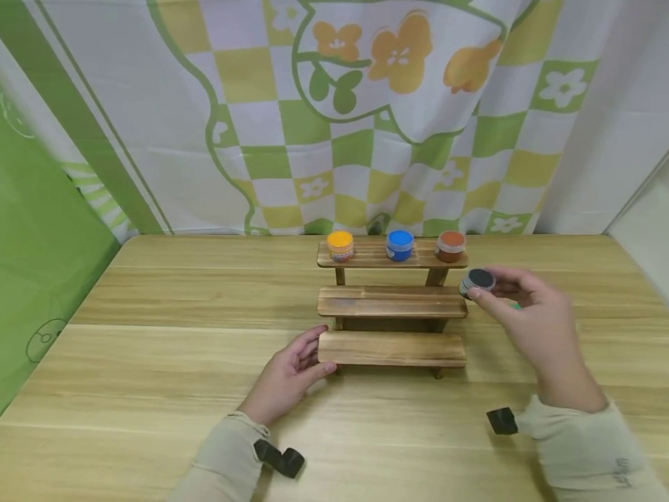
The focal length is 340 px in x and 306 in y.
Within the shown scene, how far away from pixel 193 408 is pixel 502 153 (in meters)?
0.64

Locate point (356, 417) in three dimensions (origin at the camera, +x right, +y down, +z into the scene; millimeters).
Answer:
(29, 246, 450)

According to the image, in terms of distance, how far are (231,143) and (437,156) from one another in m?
0.32

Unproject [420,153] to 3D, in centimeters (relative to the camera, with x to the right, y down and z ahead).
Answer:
(13.2, -16.6, 51.9)

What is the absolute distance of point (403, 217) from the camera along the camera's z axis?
649 mm

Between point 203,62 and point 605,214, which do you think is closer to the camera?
point 203,62

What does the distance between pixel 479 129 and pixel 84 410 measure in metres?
0.73

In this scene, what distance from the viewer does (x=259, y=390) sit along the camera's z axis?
41.8 cm

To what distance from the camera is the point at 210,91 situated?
466 millimetres

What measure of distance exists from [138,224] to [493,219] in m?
0.75

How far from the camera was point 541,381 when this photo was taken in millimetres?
340

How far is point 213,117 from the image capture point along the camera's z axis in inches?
19.55

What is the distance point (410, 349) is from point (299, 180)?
350 millimetres

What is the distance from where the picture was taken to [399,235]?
1.403 feet

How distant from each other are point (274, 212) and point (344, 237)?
0.25 metres

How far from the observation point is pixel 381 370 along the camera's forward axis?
1.624 feet

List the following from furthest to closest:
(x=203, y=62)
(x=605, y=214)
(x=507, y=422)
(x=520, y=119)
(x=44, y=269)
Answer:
(x=605, y=214), (x=44, y=269), (x=520, y=119), (x=203, y=62), (x=507, y=422)

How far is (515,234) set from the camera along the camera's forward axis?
2.225ft

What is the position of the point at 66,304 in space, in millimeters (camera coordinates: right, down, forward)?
(-483, 106, 605)

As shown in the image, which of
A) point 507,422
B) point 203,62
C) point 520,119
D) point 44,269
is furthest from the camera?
point 44,269

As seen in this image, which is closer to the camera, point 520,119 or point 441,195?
point 520,119

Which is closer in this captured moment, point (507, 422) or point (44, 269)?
point (507, 422)

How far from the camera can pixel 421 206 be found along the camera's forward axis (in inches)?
24.61
